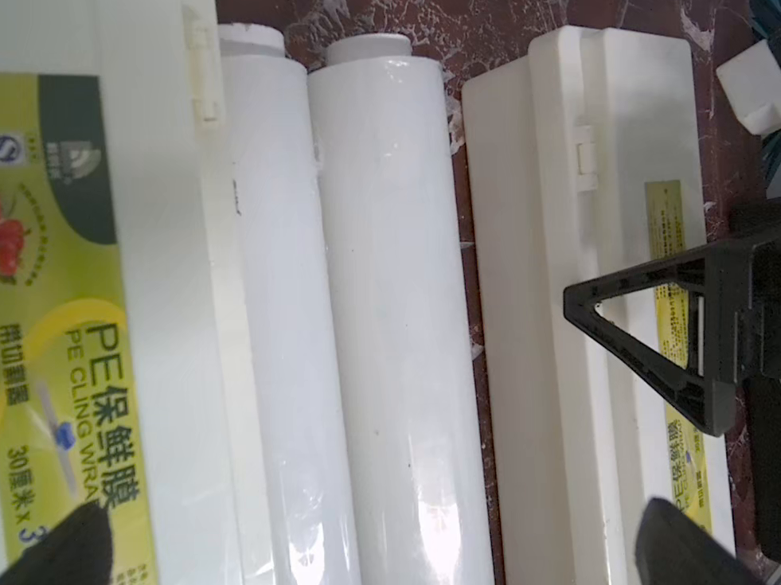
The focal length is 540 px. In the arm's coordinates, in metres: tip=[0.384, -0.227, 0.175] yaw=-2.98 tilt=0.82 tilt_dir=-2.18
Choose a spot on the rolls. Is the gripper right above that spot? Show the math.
Rolls: at (272, 321)
Spot straight below the gripper: (231, 434)
Offset right in the image ≈ 0.030 m
Offset up in the image ≈ 0.023 m
Image right, in the arm's axes = (cos(yaw), sin(yaw)) = (cos(-2.98), sin(-2.98)) = (-0.987, -0.161)
Image up, in the arm's axes = (-sin(yaw), cos(yaw)) = (0.161, -0.987)
Move = offset right × image right + offset up × image up = 0.030 × (-0.987, -0.161) + 0.023 × (0.161, -0.987) = (-0.026, -0.028) m
Target = tip + move = (0.384, -0.227) + (-0.026, -0.028) = (0.358, -0.255) m
Distance to move = √((-0.026)² + (-0.028)²) = 0.038 m
Lined up (within 0.02 m)? 0.038 ≥ 0.02, so no
